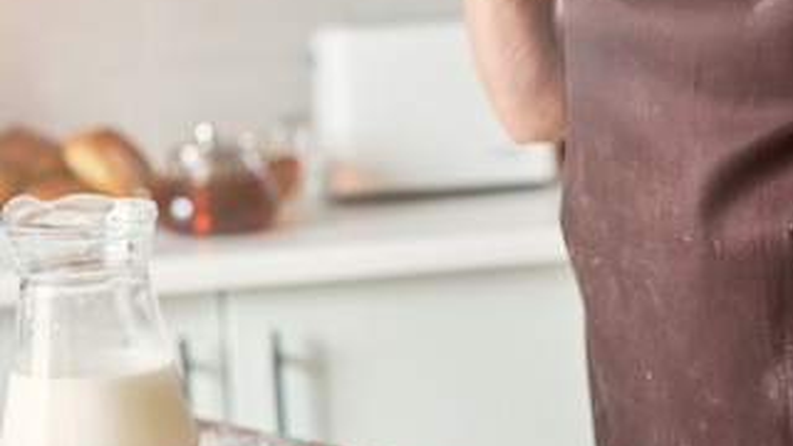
Query: Depth of the bread roll at (107, 164) from the viewer?
Result: about 3.36 m
Query: Ranking the surface at (283, 288) and the surface at (38, 236) by distance from the camera, which comes out farther?
Result: the surface at (283, 288)
Query: Please compute the straight-line distance between the bread roll at (107, 164) and the surface at (734, 92).
Result: about 1.21 m
Query: How far does the camera sit from the surface at (734, 92)?
Result: about 2.30 m
